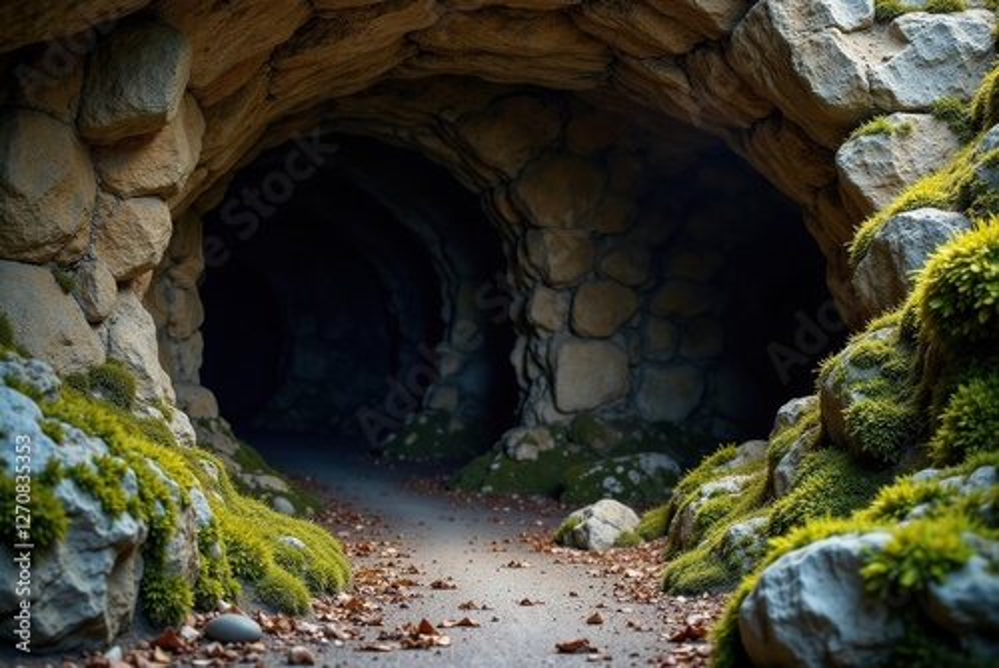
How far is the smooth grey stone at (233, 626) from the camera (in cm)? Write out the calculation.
Edge pixels: (203, 629), (262, 629)
Physical span: about 32.6 cm
Span in pixels = 262 - 203 = 59 px
Focal length: about 1110 px
Distance = focal length * physical span / span in pixels = 1110 * 32.6 / 59 = 613.3 cm
